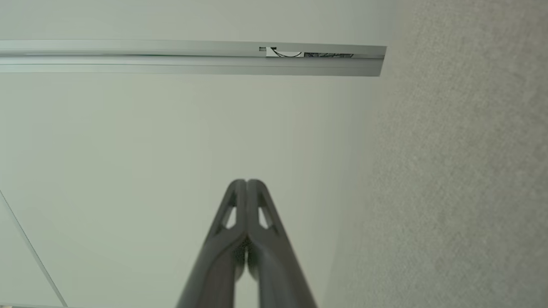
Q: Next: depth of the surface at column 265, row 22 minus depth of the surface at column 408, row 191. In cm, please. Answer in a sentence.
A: The depth offset of the surface at column 265, row 22 relative to the surface at column 408, row 191 is 34.9 cm.
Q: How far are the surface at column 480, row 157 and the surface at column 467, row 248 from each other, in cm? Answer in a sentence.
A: Measured in 3D, the distance from the surface at column 480, row 157 to the surface at column 467, row 248 is 5.8 cm.
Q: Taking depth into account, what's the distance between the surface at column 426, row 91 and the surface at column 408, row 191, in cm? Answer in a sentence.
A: Going straight from the surface at column 426, row 91 to the surface at column 408, row 191 covers 8.6 cm.
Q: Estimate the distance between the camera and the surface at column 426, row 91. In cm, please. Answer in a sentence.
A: The surface at column 426, row 91 appears at a camera distance of 26.0 cm.
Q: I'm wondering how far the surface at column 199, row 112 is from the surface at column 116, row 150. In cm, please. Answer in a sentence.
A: The estimated distance from the surface at column 199, row 112 to the surface at column 116, row 150 is 24.8 cm.
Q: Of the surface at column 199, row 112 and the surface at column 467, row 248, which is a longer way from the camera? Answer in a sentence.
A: Seen from the camera, of the surface at column 199, row 112 and the surface at column 467, row 248 the further one is the surface at column 199, row 112.
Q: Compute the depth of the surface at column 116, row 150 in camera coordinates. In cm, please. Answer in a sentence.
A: In camera coordinates, the surface at column 116, row 150 has a depth of 76.3 cm.
